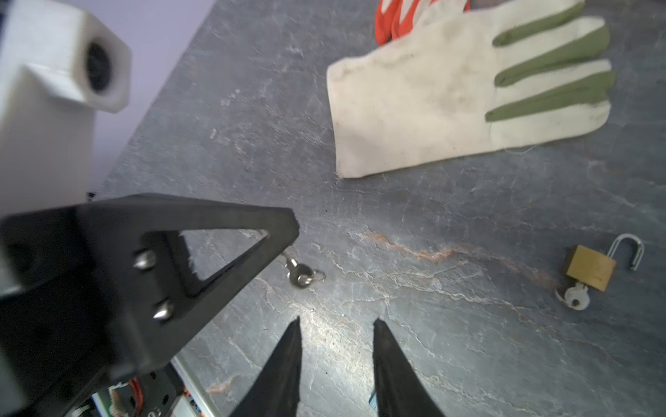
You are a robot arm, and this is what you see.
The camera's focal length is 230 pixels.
hey, quick one: which side does the brass padlock near 590,272 need to scoot toward to be centred horizontally in the picture?
[A] right
[B] left
B
Determine if the small silver key near 299,275 sits right or left of the brass padlock near 590,272 in the picture.
[A] left
[B] right
A
Relative to where the small silver key near 299,275 is, is the brass padlock near 590,272 farther from the lens or closer to it?
[A] farther
[B] closer
B
